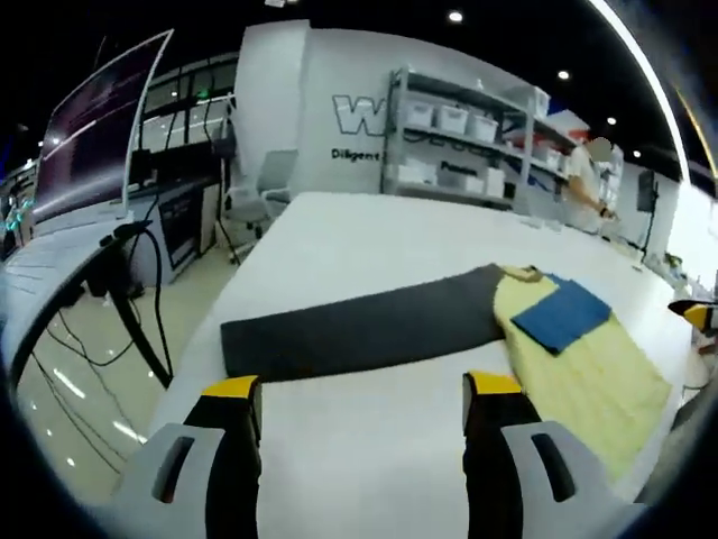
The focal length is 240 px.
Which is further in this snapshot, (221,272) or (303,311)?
(221,272)

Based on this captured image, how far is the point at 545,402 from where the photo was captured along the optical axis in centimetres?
15.3

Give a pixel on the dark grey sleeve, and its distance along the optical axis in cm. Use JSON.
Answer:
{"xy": [359, 331], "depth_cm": 24.8}

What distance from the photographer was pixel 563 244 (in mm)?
716

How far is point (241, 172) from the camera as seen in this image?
6.547 feet

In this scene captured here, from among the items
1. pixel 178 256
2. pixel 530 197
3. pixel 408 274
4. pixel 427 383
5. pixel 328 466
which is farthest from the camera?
pixel 178 256

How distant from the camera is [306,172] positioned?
2.43 metres

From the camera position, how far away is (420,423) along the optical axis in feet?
0.50

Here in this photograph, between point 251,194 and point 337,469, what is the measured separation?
2422 mm

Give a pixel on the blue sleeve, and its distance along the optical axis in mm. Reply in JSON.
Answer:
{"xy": [562, 314], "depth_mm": 278}

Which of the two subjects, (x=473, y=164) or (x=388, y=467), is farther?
(x=473, y=164)

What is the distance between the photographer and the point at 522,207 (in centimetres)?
183.9

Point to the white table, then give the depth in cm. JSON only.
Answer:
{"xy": [337, 240], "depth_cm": 48.4}

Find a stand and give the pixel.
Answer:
[123, 292]

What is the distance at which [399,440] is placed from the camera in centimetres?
14.1

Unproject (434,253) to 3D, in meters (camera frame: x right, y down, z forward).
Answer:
(0.142, -0.030, 0.466)

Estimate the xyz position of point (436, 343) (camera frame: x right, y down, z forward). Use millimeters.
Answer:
(78, 80, 239)

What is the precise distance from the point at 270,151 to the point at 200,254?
46.97 inches

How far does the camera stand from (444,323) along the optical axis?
26.7cm

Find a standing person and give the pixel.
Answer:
[589, 185]

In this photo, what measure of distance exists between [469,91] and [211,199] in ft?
9.02

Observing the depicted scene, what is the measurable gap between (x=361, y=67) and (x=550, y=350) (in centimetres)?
288.7
